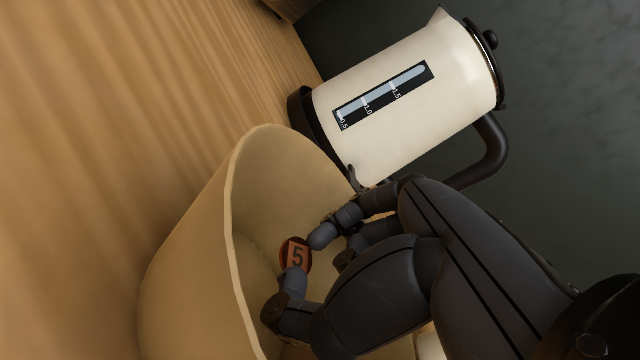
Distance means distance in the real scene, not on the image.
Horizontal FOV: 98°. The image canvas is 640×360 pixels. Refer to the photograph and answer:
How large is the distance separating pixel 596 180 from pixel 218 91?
673 mm

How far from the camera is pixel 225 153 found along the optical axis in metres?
0.201

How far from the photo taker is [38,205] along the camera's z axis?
97 millimetres

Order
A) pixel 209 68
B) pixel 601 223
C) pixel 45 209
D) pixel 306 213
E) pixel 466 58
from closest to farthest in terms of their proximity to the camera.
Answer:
1. pixel 45 209
2. pixel 306 213
3. pixel 209 68
4. pixel 466 58
5. pixel 601 223

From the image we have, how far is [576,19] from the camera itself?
49.0 centimetres

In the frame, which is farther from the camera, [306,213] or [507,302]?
[306,213]

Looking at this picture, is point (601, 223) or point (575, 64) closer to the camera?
point (575, 64)

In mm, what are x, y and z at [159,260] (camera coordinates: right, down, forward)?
(-60, 30, 104)

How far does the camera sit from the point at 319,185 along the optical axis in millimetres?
170

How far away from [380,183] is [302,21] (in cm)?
45.4

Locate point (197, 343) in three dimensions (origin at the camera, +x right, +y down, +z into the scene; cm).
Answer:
(-3.2, 4.3, 7.4)

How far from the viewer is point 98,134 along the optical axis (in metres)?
0.127

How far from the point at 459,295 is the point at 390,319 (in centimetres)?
2.1

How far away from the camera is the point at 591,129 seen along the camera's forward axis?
0.513 meters

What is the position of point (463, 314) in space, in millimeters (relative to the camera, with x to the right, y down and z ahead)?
(30, 28, 59)

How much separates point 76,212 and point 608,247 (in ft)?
2.582

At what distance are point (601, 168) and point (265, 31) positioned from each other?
645 millimetres

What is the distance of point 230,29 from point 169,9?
3.79 inches

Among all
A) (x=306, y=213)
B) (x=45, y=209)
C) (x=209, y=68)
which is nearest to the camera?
(x=45, y=209)

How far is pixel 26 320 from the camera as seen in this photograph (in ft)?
0.270

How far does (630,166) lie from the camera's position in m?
0.506

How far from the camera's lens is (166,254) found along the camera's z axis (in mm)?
98

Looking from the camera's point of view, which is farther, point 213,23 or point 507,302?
point 213,23
